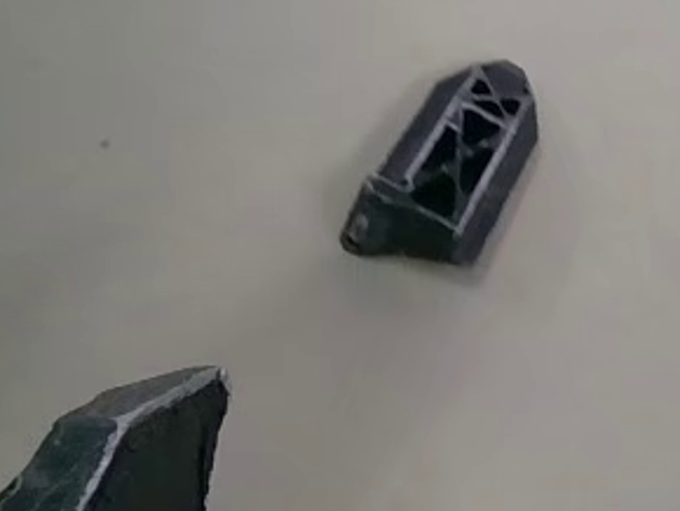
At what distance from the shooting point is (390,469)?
151 millimetres

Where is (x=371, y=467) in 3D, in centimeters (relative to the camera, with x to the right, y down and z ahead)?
(0.5, 3.5, 15.1)

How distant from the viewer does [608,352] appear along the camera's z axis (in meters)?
0.167

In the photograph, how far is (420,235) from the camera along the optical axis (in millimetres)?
170

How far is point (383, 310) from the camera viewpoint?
0.170 metres

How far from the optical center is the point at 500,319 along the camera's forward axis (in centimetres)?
17.1

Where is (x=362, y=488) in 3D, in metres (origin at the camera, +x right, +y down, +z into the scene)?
(0.004, 0.038, 0.148)

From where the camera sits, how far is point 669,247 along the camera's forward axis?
183mm

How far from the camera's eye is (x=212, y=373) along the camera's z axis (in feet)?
0.327

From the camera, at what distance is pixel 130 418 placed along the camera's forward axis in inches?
3.10

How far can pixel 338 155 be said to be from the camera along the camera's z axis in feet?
0.622
